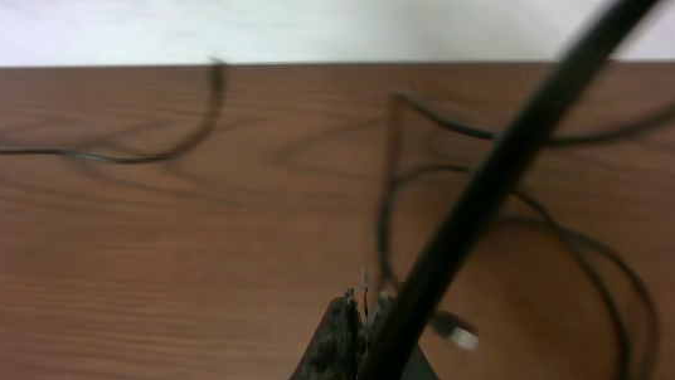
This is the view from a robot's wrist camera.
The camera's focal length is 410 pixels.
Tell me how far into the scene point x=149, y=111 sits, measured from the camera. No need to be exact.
16 inches

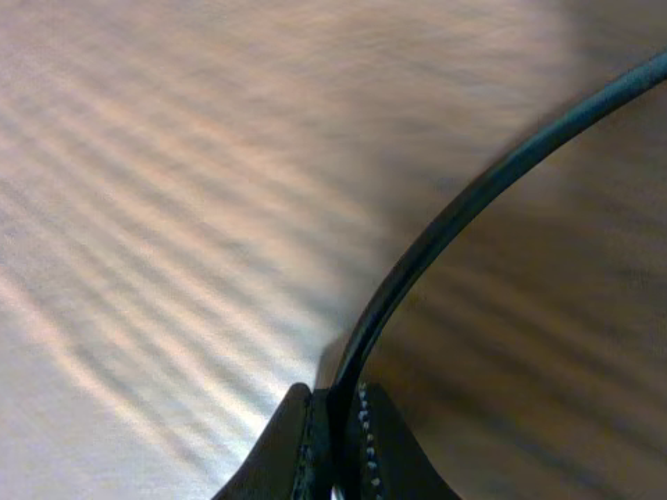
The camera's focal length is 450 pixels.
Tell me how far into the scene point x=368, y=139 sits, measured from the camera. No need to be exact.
4 inches

